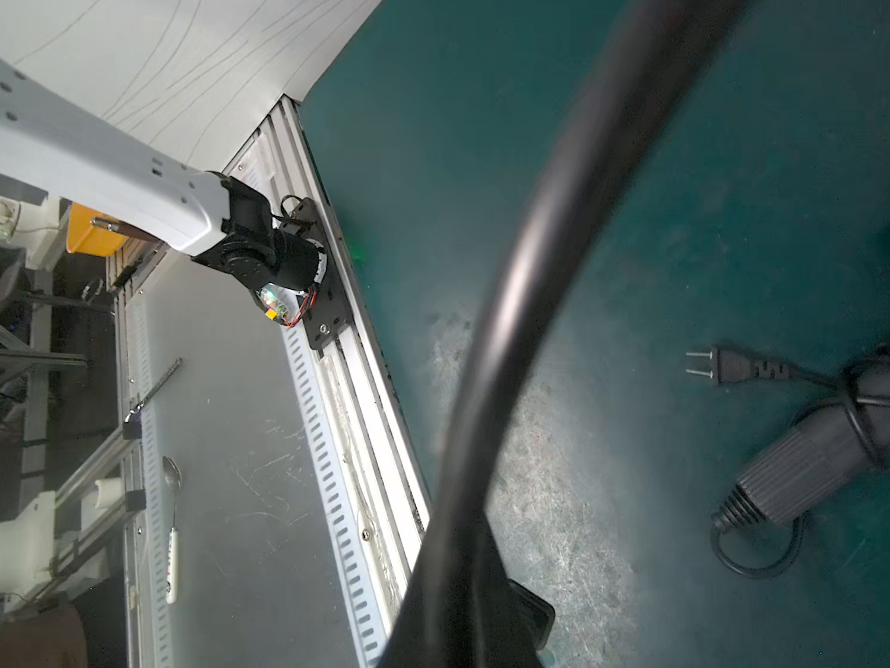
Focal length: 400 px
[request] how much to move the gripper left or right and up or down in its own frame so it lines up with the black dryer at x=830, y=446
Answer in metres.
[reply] right by 0.210 m, down by 0.078 m
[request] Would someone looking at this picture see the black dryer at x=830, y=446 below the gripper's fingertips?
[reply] no
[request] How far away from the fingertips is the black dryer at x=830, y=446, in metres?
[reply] 0.248 m
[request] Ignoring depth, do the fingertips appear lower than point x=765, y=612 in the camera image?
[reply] no
